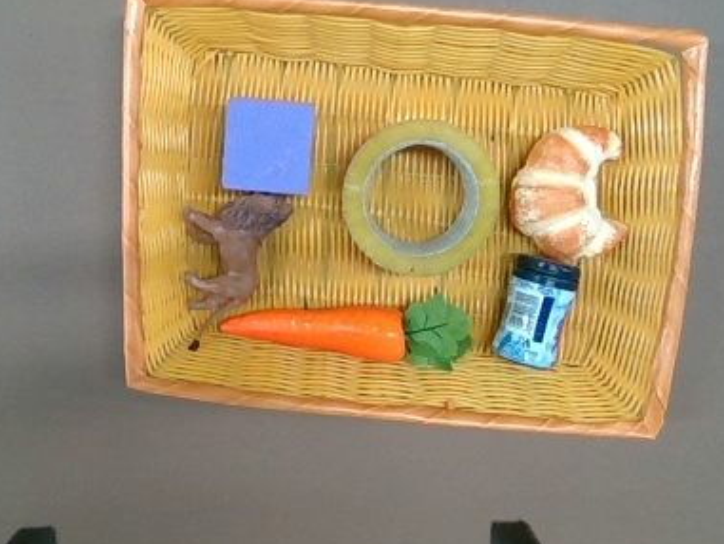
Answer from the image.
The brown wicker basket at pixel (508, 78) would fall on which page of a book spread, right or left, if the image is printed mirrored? left
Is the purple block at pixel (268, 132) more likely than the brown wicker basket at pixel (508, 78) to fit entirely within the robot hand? yes
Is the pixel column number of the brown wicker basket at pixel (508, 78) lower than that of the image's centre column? no
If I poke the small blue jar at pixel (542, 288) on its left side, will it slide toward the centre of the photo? no
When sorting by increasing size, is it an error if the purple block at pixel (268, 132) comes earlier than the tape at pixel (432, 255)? no
